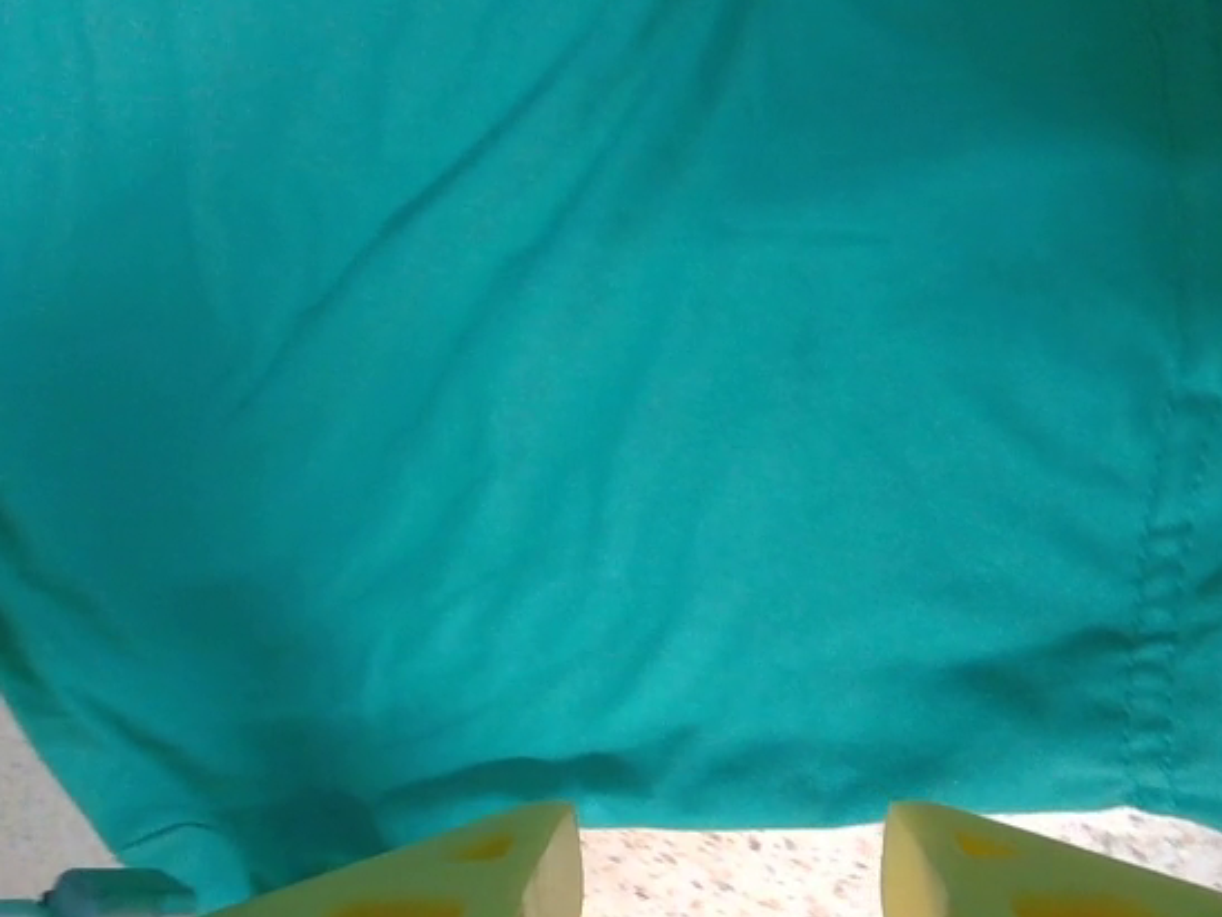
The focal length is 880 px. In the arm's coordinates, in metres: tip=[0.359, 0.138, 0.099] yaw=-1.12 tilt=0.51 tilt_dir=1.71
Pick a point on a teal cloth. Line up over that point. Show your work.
Teal cloth: at (665, 400)
Where the gripper would land: (943, 578)
Gap right in the image ≈ -0.060 m
Gap up in the image ≈ 0.030 m
Image right, in the arm's axes = (cos(yaw), sin(yaw)) = (cos(-1.12), sin(-1.12)) = (0.436, -0.900)
Image up, in the arm's axes = (-sin(yaw), cos(yaw)) = (0.900, 0.436)
Move = gap right × image right + gap up × image up = -0.060 × (0.436, -0.900) + 0.030 × (0.900, 0.436) = (0.001, 0.067) m
New position = tip + move = (0.359, 0.138) + (0.001, 0.067) = (0.360, 0.205) m
Length of the move = √(0.001² + 0.067²) = 0.067 m
Lined up to begin with (within 0.02 m)? 0.067 ≥ 0.02, so no
